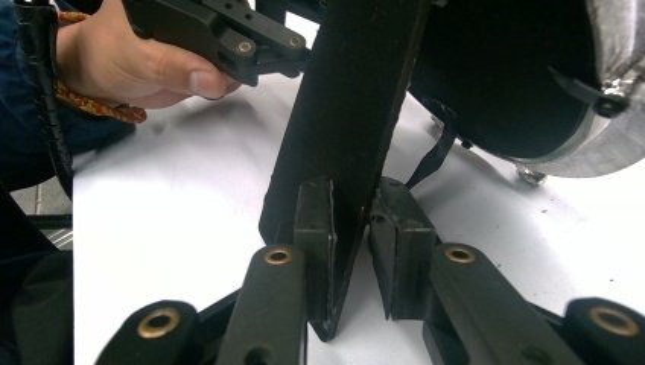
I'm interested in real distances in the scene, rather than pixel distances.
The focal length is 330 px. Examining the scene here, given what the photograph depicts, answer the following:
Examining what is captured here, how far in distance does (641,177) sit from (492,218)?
6.8 cm

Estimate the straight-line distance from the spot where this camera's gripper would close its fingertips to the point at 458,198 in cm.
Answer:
7.8

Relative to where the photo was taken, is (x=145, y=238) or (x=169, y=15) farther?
(x=145, y=238)

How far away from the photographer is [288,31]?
0.15 metres

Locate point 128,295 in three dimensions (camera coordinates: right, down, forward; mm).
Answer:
(-102, 60, 173)

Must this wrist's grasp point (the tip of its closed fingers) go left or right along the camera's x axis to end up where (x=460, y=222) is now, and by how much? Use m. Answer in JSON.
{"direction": "right", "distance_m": 0.056}

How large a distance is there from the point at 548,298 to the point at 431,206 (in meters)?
0.06

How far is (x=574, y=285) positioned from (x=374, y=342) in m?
0.08

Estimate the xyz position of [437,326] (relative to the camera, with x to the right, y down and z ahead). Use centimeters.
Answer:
(2.5, 3.1, 7.1)

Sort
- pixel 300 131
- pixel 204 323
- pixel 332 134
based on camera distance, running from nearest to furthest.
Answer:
1. pixel 204 323
2. pixel 332 134
3. pixel 300 131

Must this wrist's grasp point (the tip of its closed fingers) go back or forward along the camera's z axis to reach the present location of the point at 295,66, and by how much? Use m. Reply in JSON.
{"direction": "forward", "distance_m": 0.040}

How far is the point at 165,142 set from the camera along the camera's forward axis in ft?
0.82

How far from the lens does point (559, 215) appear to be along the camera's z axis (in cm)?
14.7

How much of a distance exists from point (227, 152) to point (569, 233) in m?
0.20

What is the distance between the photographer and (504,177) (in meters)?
0.17

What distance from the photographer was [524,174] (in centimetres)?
16.3

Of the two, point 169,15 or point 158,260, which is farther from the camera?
point 158,260

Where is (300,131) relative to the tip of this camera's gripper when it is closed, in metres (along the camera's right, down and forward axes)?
(-0.017, -0.025, 0.009)

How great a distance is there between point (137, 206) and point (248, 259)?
0.10 metres

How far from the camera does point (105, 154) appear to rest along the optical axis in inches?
10.22

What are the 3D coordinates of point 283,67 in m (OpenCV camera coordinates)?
(-0.018, -0.053, 0.153)

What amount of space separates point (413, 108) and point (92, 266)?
8.52 inches

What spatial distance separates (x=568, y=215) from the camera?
14.6 cm

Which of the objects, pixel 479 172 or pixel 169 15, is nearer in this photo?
pixel 169 15

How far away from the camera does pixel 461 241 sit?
0.492ft

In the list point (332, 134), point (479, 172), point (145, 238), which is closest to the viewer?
point (332, 134)

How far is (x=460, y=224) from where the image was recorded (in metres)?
0.15
